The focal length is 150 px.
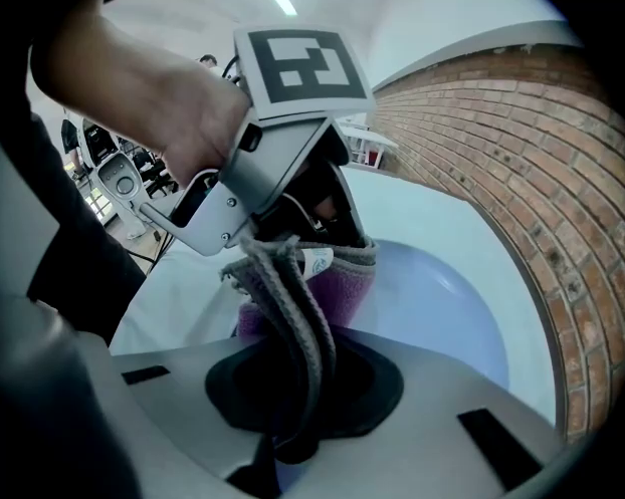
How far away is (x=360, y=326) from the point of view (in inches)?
4.73

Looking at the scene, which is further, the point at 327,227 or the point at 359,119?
the point at 359,119

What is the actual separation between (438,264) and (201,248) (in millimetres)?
212

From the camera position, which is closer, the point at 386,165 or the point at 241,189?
the point at 241,189

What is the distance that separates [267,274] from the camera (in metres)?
0.071

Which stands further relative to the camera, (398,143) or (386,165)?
(386,165)

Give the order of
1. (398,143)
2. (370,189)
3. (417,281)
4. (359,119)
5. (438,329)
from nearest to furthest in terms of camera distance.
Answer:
1. (438,329)
2. (417,281)
3. (370,189)
4. (398,143)
5. (359,119)

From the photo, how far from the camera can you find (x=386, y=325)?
12.1 cm

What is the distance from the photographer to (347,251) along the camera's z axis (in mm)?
103

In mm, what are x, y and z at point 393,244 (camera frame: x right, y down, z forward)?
(85, -5, 148)

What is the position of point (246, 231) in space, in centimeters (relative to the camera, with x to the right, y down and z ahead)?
(-4.1, -1.1, 9.0)

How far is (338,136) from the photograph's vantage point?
5.8 centimetres

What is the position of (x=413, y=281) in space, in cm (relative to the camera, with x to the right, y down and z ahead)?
(10.8, 3.4, 14.3)

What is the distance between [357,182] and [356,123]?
3.449 m

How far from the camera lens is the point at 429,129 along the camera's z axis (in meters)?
0.676

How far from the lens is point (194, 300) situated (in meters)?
0.117

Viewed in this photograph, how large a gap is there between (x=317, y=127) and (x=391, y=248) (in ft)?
0.444

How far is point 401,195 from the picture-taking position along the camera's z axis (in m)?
0.306

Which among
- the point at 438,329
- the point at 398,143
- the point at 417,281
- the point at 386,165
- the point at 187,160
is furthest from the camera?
the point at 386,165

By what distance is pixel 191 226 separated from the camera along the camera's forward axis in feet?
0.239

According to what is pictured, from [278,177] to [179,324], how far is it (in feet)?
0.486

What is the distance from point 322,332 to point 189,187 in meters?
0.111

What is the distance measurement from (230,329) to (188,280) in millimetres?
74
